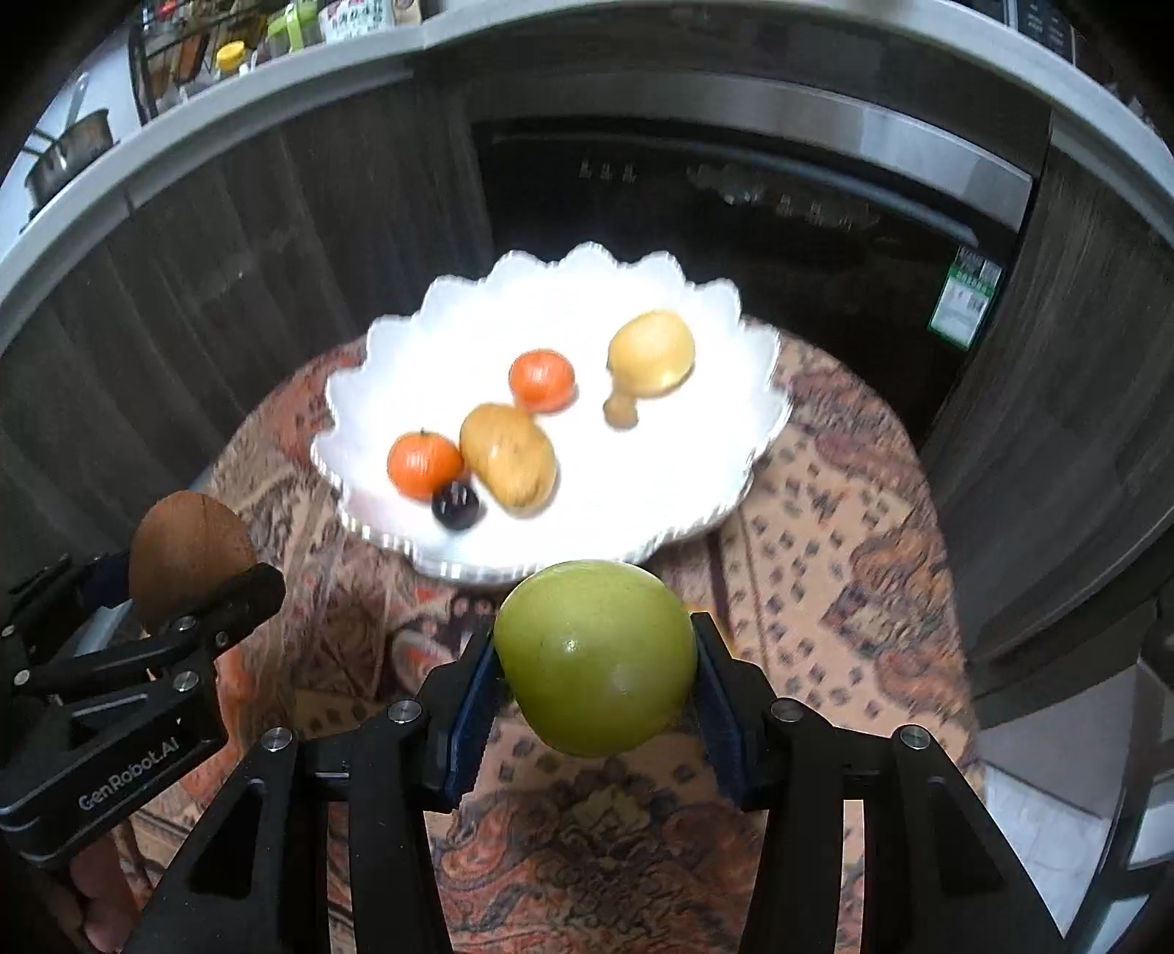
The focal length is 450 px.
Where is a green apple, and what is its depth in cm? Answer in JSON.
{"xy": [596, 661], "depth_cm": 8.5}
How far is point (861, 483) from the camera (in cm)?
26.0
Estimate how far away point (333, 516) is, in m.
0.28
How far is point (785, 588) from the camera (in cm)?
22.7
